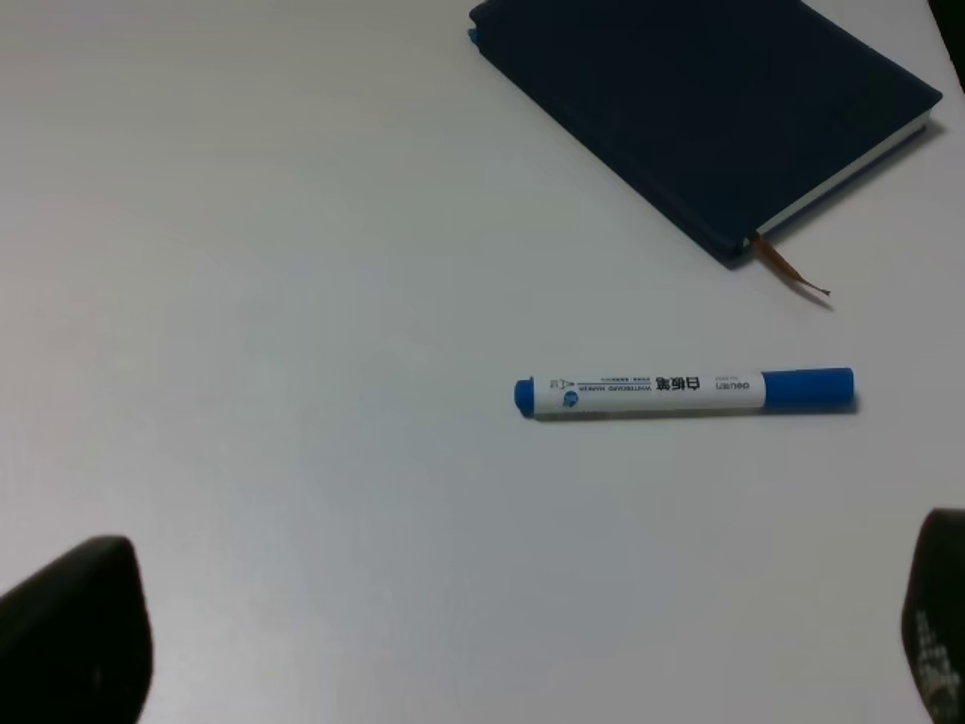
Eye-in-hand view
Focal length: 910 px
If the photo were rotated 360 degrees, which side would the notebook at <735, 112> end up on, right or left?
Answer: right
Hooking the notebook at <735, 112> and towing it rightward across the picture would take it which way, toward the centre or away from the centre?
Answer: away from the centre
Which of the pen at <789, 391> or the notebook at <735, 112> has the larger y coordinate if y increases downward in the image?
Answer: the pen
